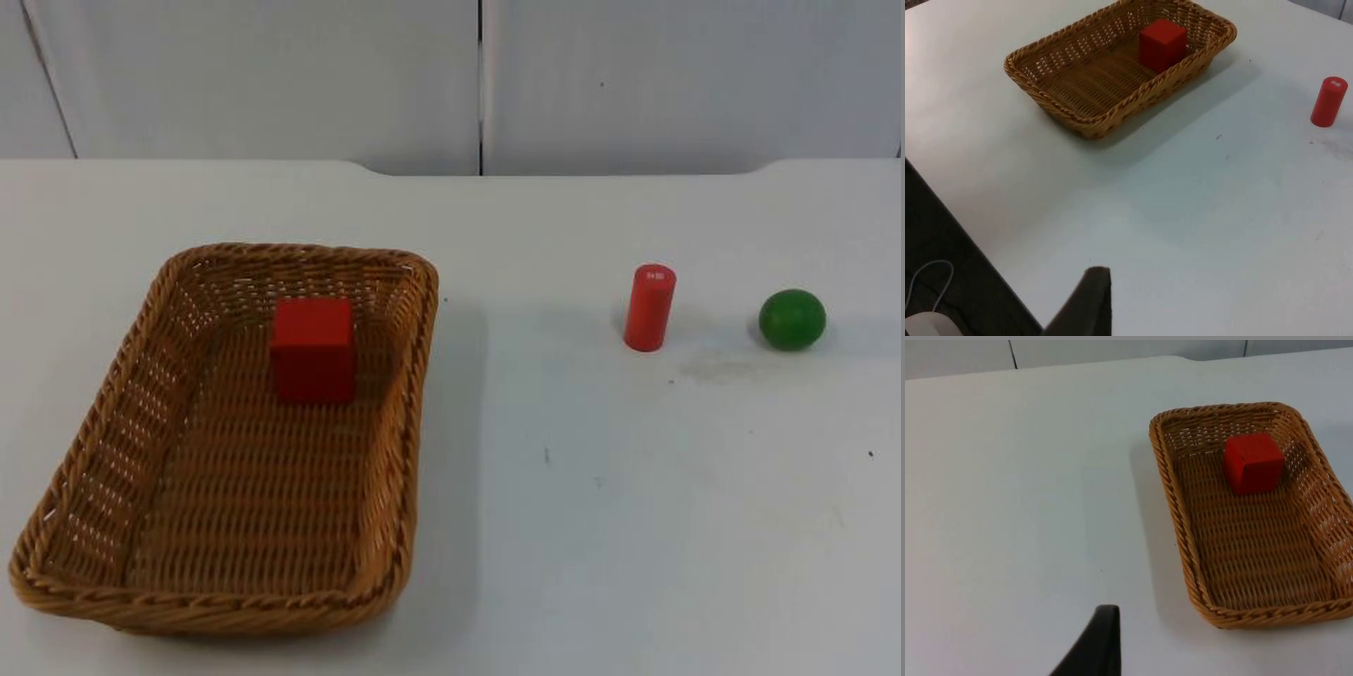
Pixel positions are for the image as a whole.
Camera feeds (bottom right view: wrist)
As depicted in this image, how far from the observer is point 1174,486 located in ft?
1.489

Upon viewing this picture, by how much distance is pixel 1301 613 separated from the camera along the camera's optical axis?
362mm

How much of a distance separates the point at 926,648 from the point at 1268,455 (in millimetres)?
403

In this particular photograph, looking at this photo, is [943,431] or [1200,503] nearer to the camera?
[1200,503]

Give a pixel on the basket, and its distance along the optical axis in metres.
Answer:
(1174,500), 0.446 metres

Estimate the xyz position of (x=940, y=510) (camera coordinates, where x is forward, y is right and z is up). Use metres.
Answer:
(0.525, -0.232, 0.006)

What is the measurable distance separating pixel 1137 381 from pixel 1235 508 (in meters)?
0.311

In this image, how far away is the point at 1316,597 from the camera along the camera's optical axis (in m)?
0.426

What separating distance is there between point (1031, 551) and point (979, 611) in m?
0.085

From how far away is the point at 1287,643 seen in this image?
41.0 cm

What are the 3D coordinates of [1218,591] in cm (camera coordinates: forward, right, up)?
(43.3, 8.7, -7.6)

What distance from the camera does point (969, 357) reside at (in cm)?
70.1

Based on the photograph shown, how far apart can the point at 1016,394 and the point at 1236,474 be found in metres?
0.383

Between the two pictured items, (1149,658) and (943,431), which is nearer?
(1149,658)

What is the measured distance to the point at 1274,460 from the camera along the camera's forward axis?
47.7 centimetres

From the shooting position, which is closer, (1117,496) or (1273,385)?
(1117,496)

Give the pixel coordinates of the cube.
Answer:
(1252,462)

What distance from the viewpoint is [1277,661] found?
400 millimetres

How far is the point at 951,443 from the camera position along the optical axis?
23.88 inches
